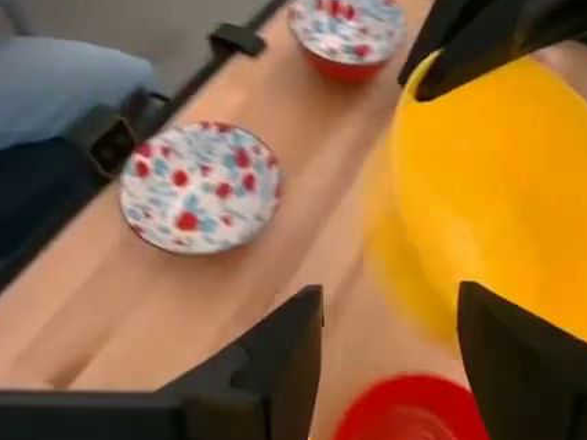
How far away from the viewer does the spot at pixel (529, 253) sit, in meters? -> roughly 0.197 meters
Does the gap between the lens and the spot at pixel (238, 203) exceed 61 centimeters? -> no
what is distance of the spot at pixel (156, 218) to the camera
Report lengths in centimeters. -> roughly 37.0 centimeters
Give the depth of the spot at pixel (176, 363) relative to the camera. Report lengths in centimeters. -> roughly 33.8 centimeters
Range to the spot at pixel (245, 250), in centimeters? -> roughly 38.1 centimeters
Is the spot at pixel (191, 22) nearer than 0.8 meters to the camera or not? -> no
